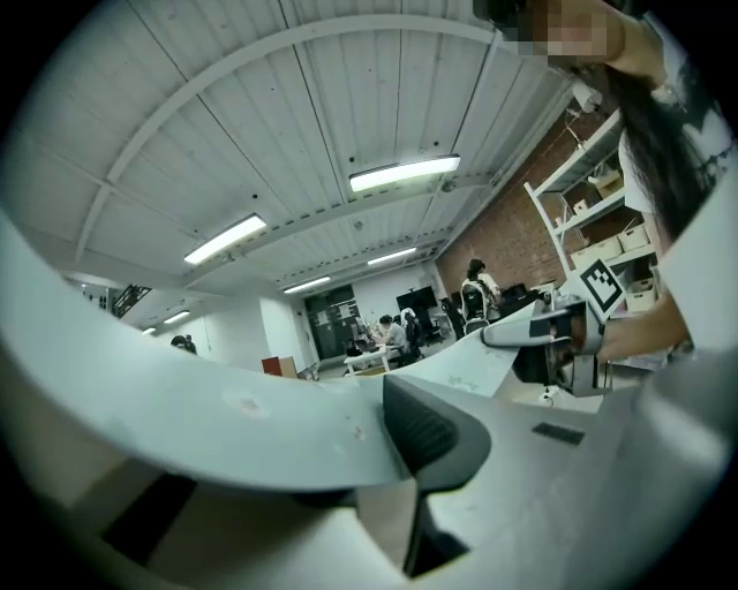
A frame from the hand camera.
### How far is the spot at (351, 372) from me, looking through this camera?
The range from the camera to the spot at (351, 372) is 2.25 m.

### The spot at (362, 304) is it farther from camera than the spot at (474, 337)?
Yes.

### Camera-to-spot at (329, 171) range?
In camera coordinates, the spot at (329, 171) has a depth of 1.67 m.

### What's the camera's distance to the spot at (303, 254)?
From where the picture was taken, the spot at (303, 254) is about 3.37 m away.

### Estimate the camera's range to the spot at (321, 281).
In camera coordinates, the spot at (321, 281) has a depth of 4.01 m.

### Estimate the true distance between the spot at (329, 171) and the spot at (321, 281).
The segment joining the spot at (329, 171) and the spot at (321, 281) has a length of 2.68 m.

